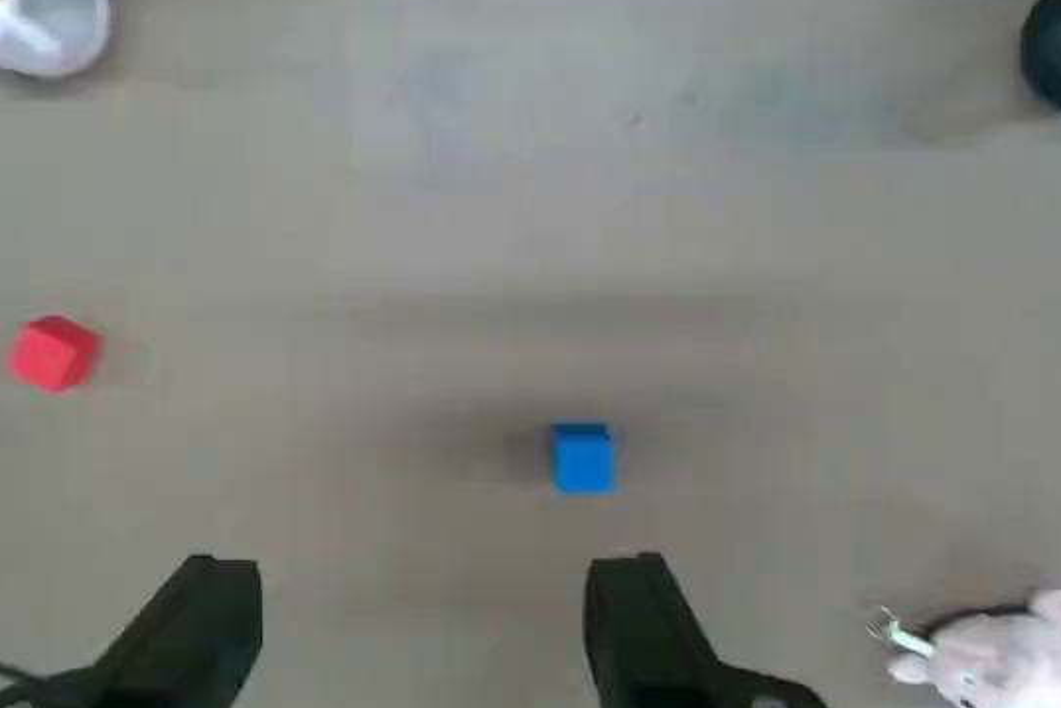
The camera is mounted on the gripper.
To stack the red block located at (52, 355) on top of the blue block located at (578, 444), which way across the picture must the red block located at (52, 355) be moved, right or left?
right
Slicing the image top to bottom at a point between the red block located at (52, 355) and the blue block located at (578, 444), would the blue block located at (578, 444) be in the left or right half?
right
